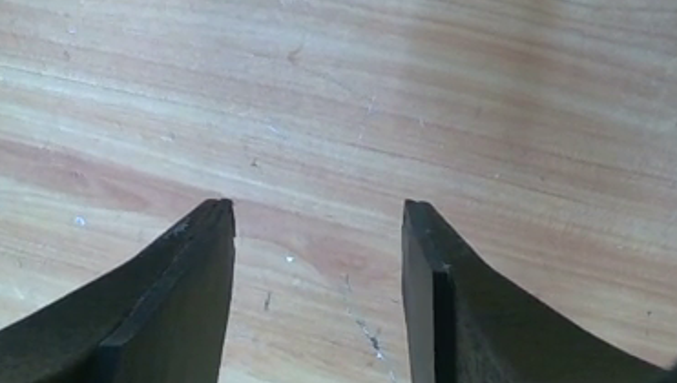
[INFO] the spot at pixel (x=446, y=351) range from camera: 88 millimeters
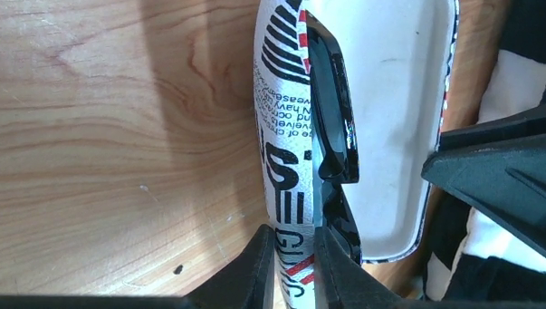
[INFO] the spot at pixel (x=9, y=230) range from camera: 111 millimeters
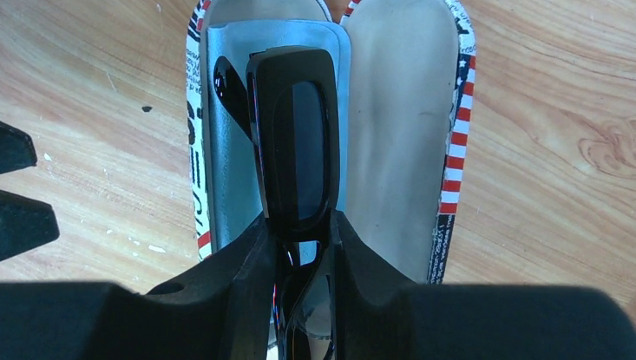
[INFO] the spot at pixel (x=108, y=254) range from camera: 204 millimeters
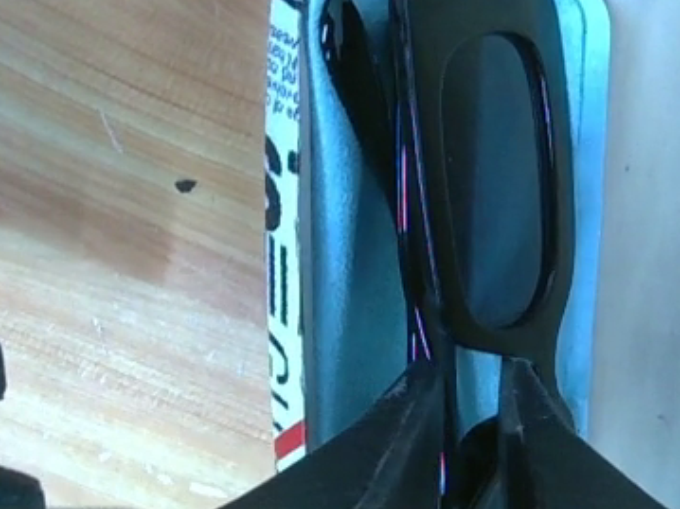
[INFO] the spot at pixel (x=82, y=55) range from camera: 185 millimeters
